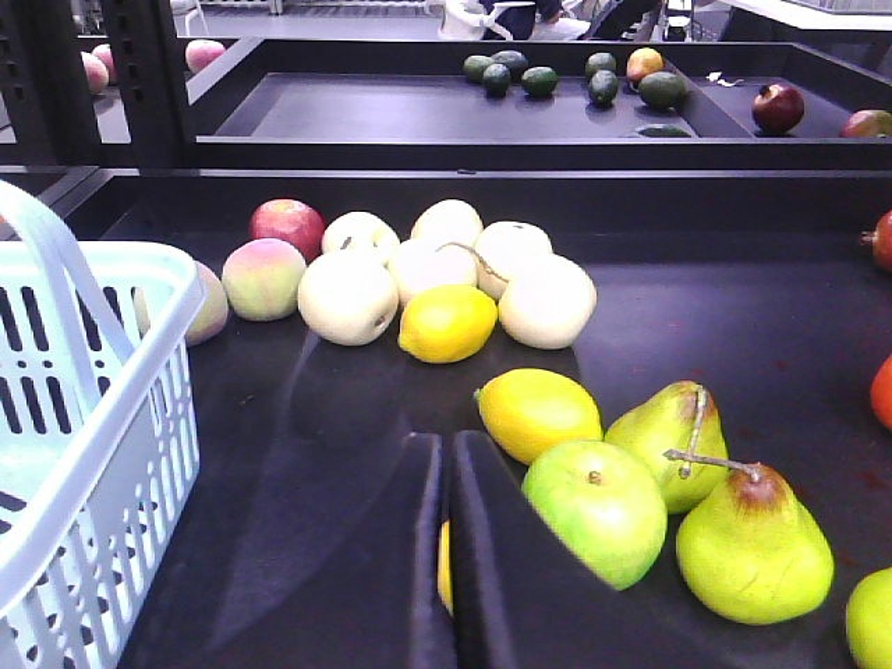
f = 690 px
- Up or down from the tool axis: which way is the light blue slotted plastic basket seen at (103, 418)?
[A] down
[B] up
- [A]
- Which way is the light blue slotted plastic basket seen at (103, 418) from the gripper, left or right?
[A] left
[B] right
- [A]
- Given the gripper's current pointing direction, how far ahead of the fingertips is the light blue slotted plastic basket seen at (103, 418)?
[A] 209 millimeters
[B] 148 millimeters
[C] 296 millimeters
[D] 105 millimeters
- [B]
